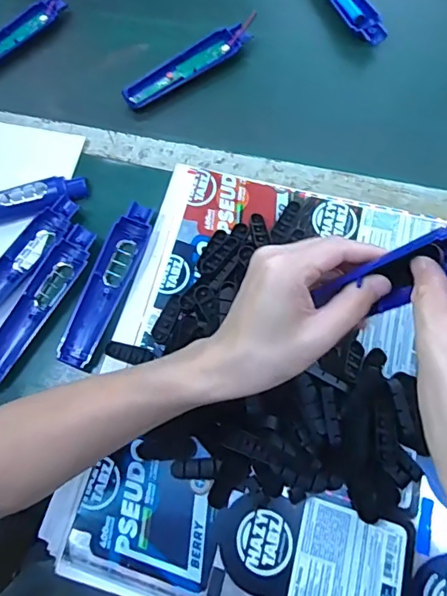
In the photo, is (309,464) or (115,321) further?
(115,321)

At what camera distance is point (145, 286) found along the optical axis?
48.8 cm

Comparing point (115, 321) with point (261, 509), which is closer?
point (261, 509)

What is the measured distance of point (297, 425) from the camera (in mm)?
404

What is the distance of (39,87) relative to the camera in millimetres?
584

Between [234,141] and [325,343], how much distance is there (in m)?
0.34

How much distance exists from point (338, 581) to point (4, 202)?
0.46m

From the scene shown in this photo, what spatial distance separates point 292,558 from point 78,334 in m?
0.26

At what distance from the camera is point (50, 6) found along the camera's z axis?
59.0 cm

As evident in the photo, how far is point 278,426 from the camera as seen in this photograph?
0.40 metres

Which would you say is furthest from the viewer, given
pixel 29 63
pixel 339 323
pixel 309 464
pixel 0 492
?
pixel 29 63

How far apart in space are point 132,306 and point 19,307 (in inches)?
4.36

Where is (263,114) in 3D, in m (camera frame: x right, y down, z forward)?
(0.049, -0.229, 0.578)

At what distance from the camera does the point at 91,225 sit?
52.5 centimetres

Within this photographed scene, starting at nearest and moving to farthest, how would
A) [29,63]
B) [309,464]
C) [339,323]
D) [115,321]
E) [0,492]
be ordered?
1. [339,323]
2. [0,492]
3. [309,464]
4. [115,321]
5. [29,63]

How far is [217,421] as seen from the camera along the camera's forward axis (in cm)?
42.3

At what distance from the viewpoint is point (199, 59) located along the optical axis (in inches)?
22.05

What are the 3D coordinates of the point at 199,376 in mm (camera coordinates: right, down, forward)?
(-16, 49, 329)

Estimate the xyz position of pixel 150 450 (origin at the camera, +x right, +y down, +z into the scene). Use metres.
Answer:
(-0.063, 0.126, 0.434)

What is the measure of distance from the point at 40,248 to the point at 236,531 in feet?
1.07

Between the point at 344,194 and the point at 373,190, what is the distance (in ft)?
0.10

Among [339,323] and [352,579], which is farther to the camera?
[352,579]

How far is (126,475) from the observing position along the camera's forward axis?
16.98 inches
